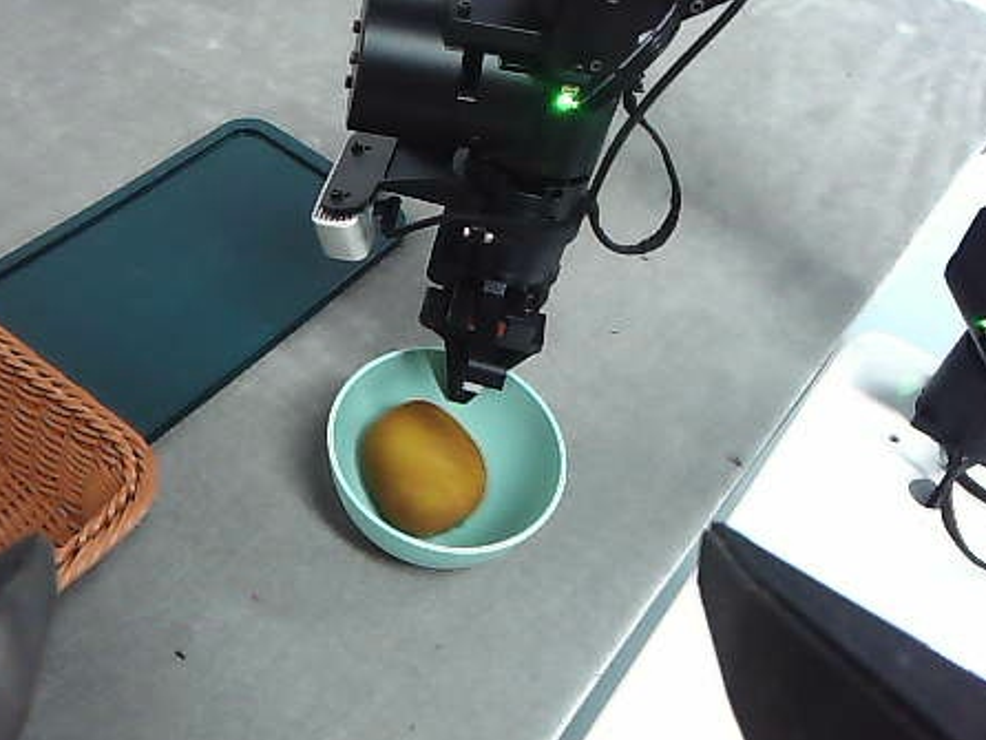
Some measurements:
Is the teal bowl at pixel (525, 495) wider than a width of 5 centimetres?
Answer: yep
Locate the teal bowl at pixel (525, 495) first; is the flat dark green tray at pixel (169, 261) on its left or right side in the image?
Answer: left
To put the dull-orange fruit where the flat dark green tray at pixel (169, 261) is, should it go right or left in the photo?
Answer: left
Should the flat dark green tray at pixel (169, 261) go down or up in the frame in order to reach the dull-orange fruit?
Answer: down
